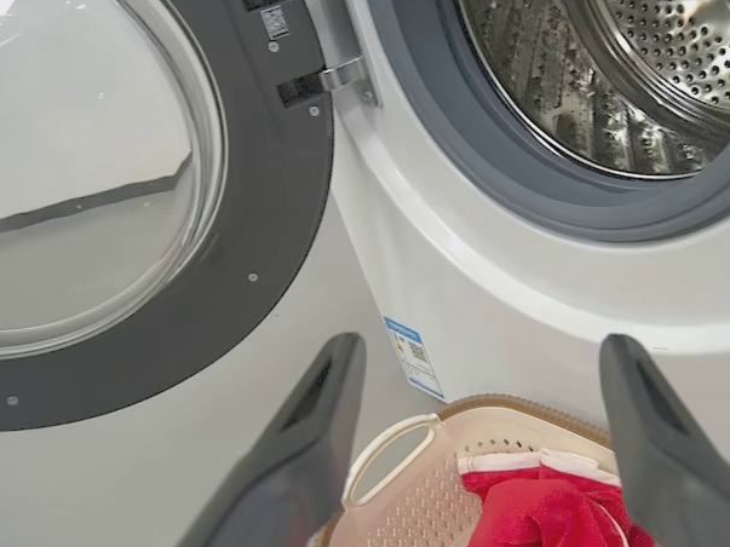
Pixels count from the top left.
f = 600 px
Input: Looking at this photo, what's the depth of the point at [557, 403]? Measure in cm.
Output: 53.1 cm.
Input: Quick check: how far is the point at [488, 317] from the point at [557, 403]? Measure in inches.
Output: 4.1 in.
